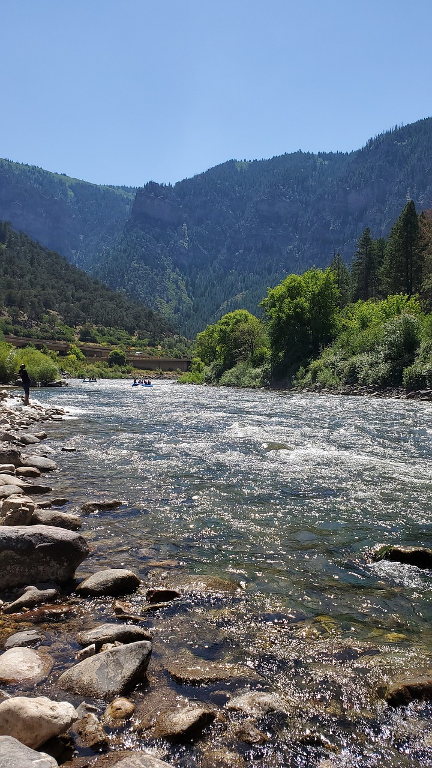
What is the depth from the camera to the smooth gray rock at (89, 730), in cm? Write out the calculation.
Opposite edges: (86, 714), (98, 748)
Real span across the view ≈ 29.7 cm
Span in the image = √((98 - 86)² + (748 - 714)²) = 36 px
Focal length ≈ 430 px
Depth = focal length · real span / span in the image = 430 · 29.7 / 36 = 354.8 cm
